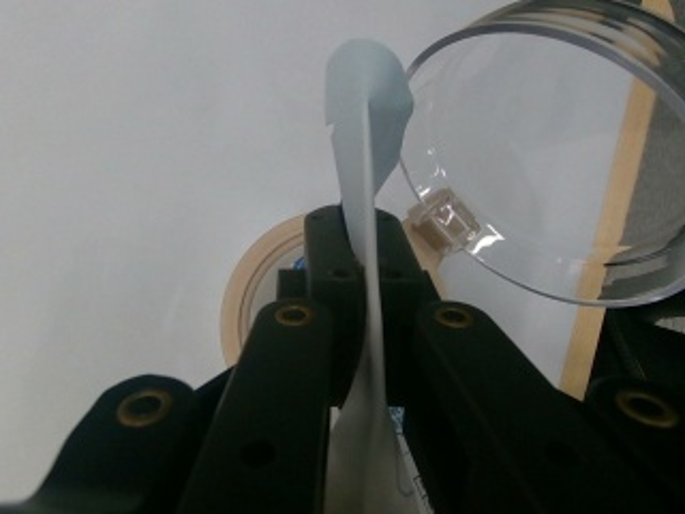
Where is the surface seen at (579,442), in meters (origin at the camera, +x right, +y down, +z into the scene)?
(0.027, 0.021, 0.055)

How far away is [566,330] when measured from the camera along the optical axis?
0.273 meters

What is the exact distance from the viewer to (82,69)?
0.247 m

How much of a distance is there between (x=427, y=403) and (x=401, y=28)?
25.7 centimetres

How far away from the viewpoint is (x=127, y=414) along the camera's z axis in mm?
59

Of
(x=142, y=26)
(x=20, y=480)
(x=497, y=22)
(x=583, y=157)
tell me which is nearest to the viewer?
(x=497, y=22)

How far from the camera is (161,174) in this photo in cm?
24.8

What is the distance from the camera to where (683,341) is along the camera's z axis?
0.432 meters

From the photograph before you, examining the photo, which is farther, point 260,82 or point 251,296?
point 260,82

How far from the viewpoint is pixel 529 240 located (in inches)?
5.59

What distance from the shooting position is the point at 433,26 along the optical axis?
27.8cm

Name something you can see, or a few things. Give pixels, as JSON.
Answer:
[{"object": "beige ring", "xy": [240, 298]}]

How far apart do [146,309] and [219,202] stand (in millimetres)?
69

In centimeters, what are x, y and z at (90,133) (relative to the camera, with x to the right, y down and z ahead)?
(-13.7, -6.7, 24.4)

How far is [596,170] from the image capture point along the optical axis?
0.282m

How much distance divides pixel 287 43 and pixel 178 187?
0.104 meters

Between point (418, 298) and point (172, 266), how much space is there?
187 mm
